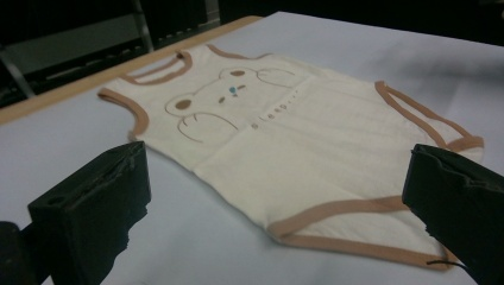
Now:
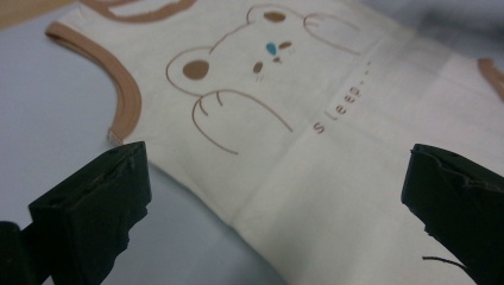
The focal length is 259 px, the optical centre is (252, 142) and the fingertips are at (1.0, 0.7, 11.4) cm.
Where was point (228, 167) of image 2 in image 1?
[195, 147]
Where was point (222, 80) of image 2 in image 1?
[198, 108]
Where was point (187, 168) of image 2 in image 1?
[171, 148]
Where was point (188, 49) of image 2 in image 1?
[180, 94]
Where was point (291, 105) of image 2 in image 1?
[239, 116]
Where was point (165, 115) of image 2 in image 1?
[162, 127]
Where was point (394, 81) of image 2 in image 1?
[311, 99]
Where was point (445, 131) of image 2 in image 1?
[340, 122]
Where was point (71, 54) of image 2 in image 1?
[111, 103]
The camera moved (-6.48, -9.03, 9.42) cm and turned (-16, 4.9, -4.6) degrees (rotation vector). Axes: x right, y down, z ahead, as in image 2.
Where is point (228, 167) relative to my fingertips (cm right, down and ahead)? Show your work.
In image 1: (195, 147)
Lens distortion: small
With the camera's turn undone = (195, 147) rotated by (16, -4.9, 4.6) degrees = (171, 66)
Parallax in y = 66 - 167 = -101 px
Pixels from centre = 66 - 142 = -76 px
Depth = (focal length · move down - pixels from centre · move ahead) / parallax = (259 · (-9.03) - (-76) · 9.42) / (-101) = (-2338.77 - (-715.92)) / (-101) = -1622.85 / (-101) = 16.1 cm
Right of the camera = (x - centre x) · depth / focal length = (228 - 252) · 16.1 / 259 = -1.5 cm
Down from the camera = (y - centre y) · depth / focal length = (167 - 142) · 16.1 / 259 = 1.6 cm
Offset = (right, down, depth) - fingertips = (-1.5, 1.6, 16.1) - (1.0, 0.7, 11.4) = (-2.5, 0.9, 4.7) cm
Between the fingers? no
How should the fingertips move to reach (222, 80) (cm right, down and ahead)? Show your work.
In image 1: (198, 108)
Lens distortion: small
With the camera's turn undone = (198, 108) rotated by (16, -4.9, 4.6) degrees = (175, 22)
Parallax in y = 22 - 80 = -58 px
Pixels from centre = 22 - 142 = -120 px
Depth = (focal length · move down - pixels from centre · move ahead) / parallax = (259 · (-9.03) - (-120) · 9.42) / (-58) = (-2338.77 - (-1130.4)) / (-58) = -1208.37 / (-58) = 20.8 cm
Right of the camera = (x - centre x) · depth / focal length = (222 - 252) · 20.8 / 259 = -2.4 cm
Down from the camera = (y - centre y) · depth / focal length = (80 - 142) · 20.8 / 259 = -5.0 cm
Offset = (right, down, depth) - fingertips = (-2.4, -5.0, 20.8) - (1.0, 0.7, 11.4) = (-3.4, -5.7, 9.4) cm
Between the fingers? no
